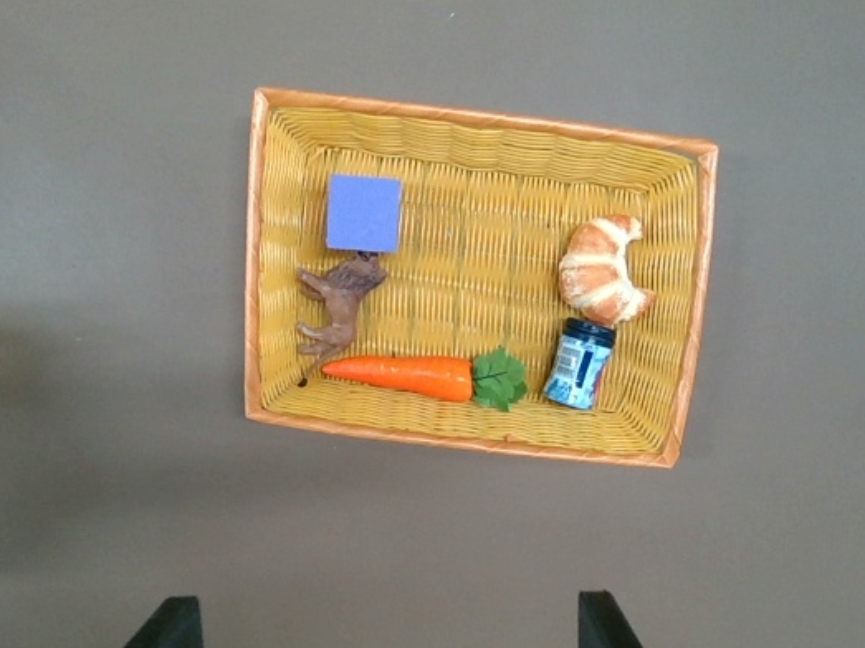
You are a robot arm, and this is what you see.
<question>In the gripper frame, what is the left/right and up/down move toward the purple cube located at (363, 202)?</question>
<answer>4.6 cm left, then 15.4 cm up</answer>
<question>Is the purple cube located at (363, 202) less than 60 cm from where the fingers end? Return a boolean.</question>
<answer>true</answer>
